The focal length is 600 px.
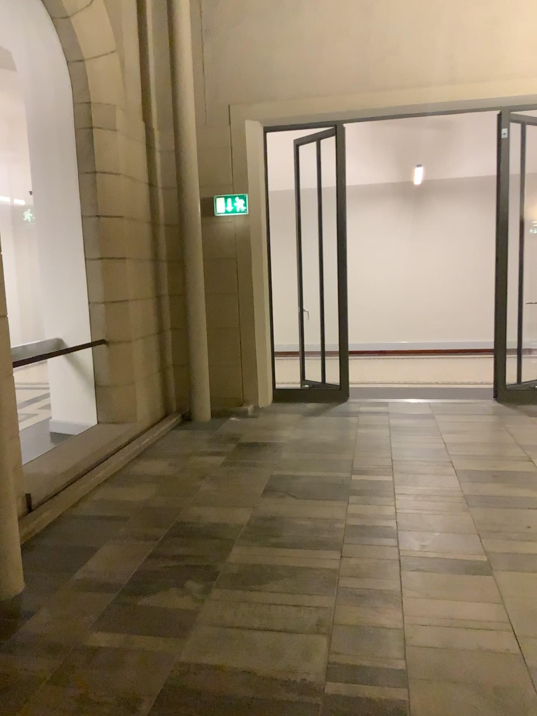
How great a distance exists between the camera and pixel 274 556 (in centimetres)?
319

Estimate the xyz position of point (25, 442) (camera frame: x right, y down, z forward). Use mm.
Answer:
(-1668, 632, 4105)

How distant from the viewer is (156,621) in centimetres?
263

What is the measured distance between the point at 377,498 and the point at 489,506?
69cm

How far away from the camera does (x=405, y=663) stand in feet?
7.58

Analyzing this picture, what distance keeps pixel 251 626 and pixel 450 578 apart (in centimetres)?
101

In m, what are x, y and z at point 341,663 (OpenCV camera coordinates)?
(0.29, 1.22, 2.32)

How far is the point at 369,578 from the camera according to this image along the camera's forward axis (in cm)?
293

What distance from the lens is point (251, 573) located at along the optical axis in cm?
302

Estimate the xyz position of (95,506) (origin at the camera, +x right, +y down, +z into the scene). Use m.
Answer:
(-1.14, 1.04, 3.95)

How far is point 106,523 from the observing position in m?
3.68

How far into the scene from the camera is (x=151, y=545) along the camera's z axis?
11.0ft

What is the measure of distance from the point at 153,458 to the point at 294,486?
4.53ft

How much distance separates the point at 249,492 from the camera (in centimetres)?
414

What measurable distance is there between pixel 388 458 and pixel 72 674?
297cm

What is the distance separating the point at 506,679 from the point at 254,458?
2889mm

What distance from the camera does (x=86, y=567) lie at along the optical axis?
312 centimetres
